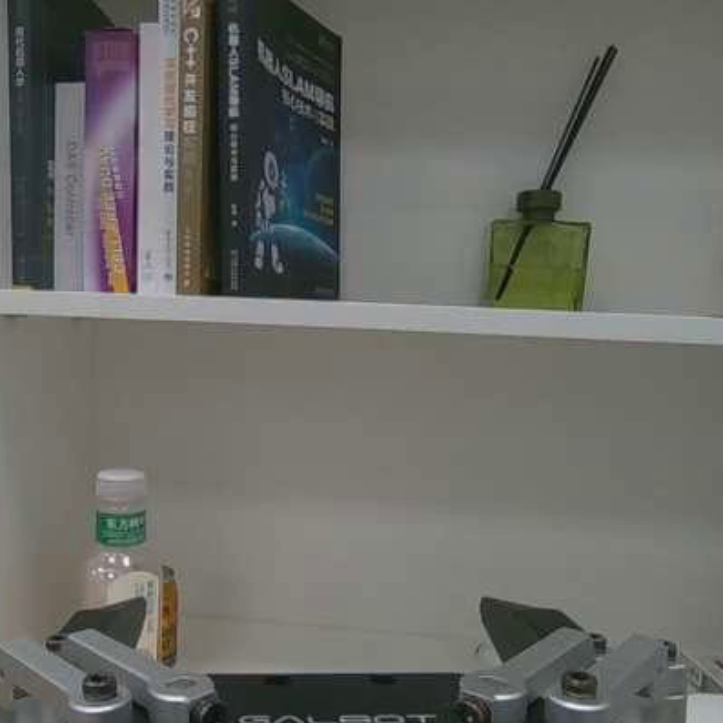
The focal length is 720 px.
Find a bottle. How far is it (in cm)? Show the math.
Position in the image: (539, 254)
Edges: (489, 246), (587, 253)
Apparent span = sqrt((587 - 489)^2 + (253 - 246)^2) = 98 px
Actual span ≈ 8.9 cm
Depth = focal length * actual span / apparent span = 720 * 8.9 / 98 = 65.4 cm
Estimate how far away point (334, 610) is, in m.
0.79
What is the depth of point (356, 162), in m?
0.70
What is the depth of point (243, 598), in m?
0.80
